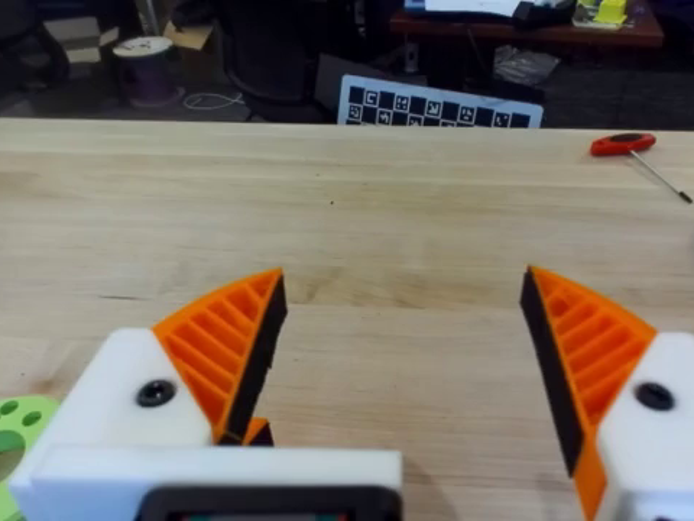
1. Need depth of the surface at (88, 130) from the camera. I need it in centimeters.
67.8cm
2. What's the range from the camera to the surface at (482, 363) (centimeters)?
35.8cm
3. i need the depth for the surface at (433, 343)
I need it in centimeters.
37.4cm
